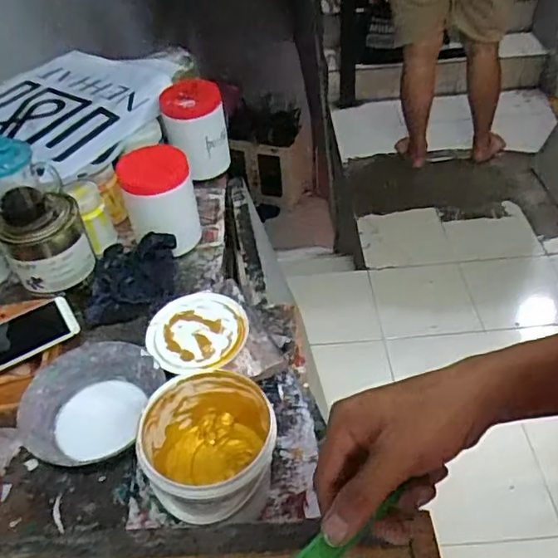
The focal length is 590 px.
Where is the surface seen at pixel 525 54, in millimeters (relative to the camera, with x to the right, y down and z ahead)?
(1001, -913, 2383)

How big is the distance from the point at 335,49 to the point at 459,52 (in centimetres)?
52.8

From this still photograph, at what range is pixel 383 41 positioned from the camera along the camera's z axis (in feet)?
8.105

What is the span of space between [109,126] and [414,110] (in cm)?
163.1

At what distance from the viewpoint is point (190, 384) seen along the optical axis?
593 millimetres

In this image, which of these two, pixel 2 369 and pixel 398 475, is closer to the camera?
pixel 398 475

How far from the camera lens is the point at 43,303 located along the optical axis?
77.2 centimetres

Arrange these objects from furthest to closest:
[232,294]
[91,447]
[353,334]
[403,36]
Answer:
[403,36]
[353,334]
[232,294]
[91,447]

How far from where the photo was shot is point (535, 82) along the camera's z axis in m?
2.489

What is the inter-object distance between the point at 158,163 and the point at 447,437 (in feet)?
2.018

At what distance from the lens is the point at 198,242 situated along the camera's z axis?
0.923 metres

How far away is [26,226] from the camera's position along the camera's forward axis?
741 millimetres

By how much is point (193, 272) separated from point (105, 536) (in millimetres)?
482

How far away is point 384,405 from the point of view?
1.206 ft

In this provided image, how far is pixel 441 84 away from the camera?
245.3cm

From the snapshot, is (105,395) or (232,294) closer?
(105,395)

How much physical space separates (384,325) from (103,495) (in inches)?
50.45

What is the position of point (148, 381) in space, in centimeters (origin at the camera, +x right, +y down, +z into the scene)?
(-15.4, 12.1, 69.1)

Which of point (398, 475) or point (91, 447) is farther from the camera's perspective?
point (91, 447)

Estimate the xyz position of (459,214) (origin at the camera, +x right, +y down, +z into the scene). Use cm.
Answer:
(65.7, -23.4, 213.2)

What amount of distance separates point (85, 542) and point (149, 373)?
0.845 feet

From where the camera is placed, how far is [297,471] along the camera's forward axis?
0.637 meters

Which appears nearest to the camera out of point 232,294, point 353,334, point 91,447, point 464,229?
point 91,447
